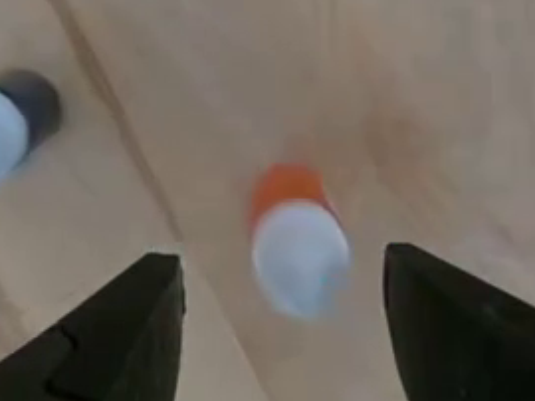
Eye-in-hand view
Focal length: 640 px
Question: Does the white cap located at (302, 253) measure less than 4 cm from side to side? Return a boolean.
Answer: true

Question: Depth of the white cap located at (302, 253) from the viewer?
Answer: 11.1 cm

